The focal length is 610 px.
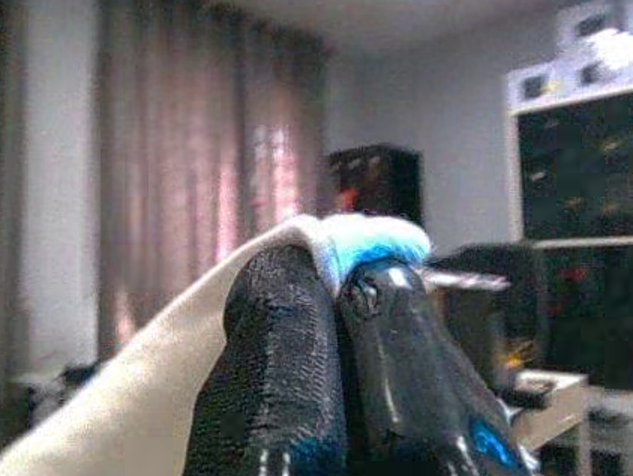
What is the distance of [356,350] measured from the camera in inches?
2.83

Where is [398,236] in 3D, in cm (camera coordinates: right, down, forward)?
(1.3, 0.0, 9.7)

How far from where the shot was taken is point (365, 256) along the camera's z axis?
89 millimetres

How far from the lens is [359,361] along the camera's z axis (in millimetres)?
70

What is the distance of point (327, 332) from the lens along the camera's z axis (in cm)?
7.2

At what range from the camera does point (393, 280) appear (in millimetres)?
82

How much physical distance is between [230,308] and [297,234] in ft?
0.056

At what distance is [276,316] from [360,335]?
0.011 meters

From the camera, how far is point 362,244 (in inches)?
3.53

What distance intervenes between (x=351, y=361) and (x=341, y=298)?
0.012m

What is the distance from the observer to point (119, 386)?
0.105 m

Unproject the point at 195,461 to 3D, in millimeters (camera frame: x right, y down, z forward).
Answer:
(-12, 22, 61)

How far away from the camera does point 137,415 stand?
10.1cm

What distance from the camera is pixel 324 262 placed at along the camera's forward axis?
0.276 feet

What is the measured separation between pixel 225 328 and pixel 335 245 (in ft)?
0.067

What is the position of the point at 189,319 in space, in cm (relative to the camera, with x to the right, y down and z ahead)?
(-2.1, 1.4, 10.2)
